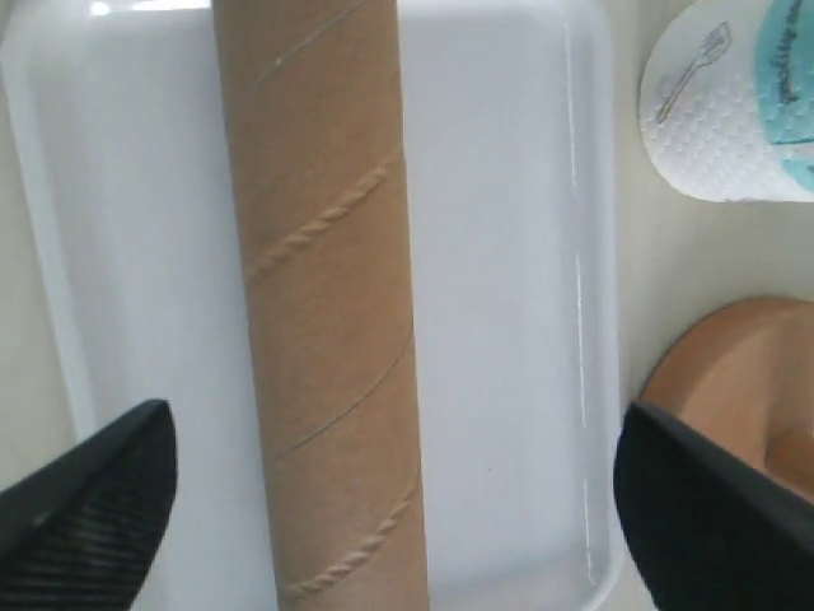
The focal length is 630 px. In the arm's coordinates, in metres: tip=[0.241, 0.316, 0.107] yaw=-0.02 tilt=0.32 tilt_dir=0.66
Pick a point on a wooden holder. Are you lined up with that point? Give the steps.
Wooden holder: at (738, 383)
Going straight down, the gripper lands at: (351, 366)
Gap right in the image ≈ 0.164 m
Gap up in the image ≈ -0.028 m
Image right, in the arm's axes = (cos(yaw), sin(yaw)) = (cos(-0.02), sin(-0.02)) = (1.000, -0.020)
Image up, in the arm's axes = (-sin(yaw), cos(yaw)) = (0.020, 1.000)
Move = gap right × image right + gap up × image up = 0.164 × (1.000, -0.020) + (-0.028) × (0.020, 1.000) = (0.163, -0.031) m
New position = tip + move = (0.241, 0.316) + (0.163, -0.031) = (0.404, 0.285) m
Distance to move = √(0.163² + (-0.031)²) = 0.166 m
Lined up (within 0.02 m)? 0.166 ≥ 0.02, so no
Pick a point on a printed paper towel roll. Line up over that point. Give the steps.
Printed paper towel roll: at (731, 103)
Going straight down, the gripper lands at: (351, 366)
Gap right in the image ≈ 0.122 m
Gap up in the image ≈ 0.075 m
Image right, in the arm's axes = (cos(yaw), sin(yaw)) = (cos(-0.02), sin(-0.02)) = (1.000, -0.020)
Image up, in the arm's axes = (-sin(yaw), cos(yaw)) = (0.020, 1.000)
Move = gap right × image right + gap up × image up = 0.122 × (1.000, -0.020) + 0.075 × (0.020, 1.000) = (0.123, 0.073) m
New position = tip + move = (0.241, 0.316) + (0.123, 0.073) = (0.364, 0.389) m
Distance to move = √(0.123² + 0.073²) = 0.143 m
Lined up before the move (within 0.02 m)? 0.143 ≥ 0.02, so no
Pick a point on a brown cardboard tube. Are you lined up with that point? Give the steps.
Brown cardboard tube: at (324, 293)
Going straight down, the gripper lands at: (351, 366)
Gap right in the image ≈ -0.007 m
Gap up in the image ≈ 0.021 m
Image right, in the arm's axes = (cos(yaw), sin(yaw)) = (cos(-0.02), sin(-0.02)) = (1.000, -0.020)
Image up, in the arm's axes = (-sin(yaw), cos(yaw)) = (0.020, 1.000)
Move = gap right × image right + gap up × image up = -0.007 × (1.000, -0.020) + 0.021 × (0.020, 1.000) = (-0.007, 0.021) m
New position = tip + move = (0.241, 0.316) + (-0.007, 0.021) = (0.234, 0.337) m
Distance to move = √((-0.007)² + 0.021²) = 0.022 m
Lined up (within 0.02 m)? 0.022 ≥ 0.02, so no
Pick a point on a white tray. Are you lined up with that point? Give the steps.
White tray: at (509, 255)
Going straight down, the gripper lands at: (351, 366)
Gap right in the image ≈ 0.073 m
Gap up in the image ≈ 0.023 m
Image right, in the arm's axes = (cos(yaw), sin(yaw)) = (cos(-0.02), sin(-0.02)) = (1.000, -0.020)
Image up, in the arm's axes = (-sin(yaw), cos(yaw)) = (0.020, 1.000)
Move = gap right × image right + gap up × image up = 0.073 × (1.000, -0.020) + 0.023 × (0.020, 1.000) = (0.073, 0.022) m
New position = tip + move = (0.241, 0.316) + (0.073, 0.022) = (0.314, 0.338) m
Distance to move = √(0.073² + 0.022²) = 0.076 m
Lined up (within 0.02 m)? 0.076 ≥ 0.02, so no
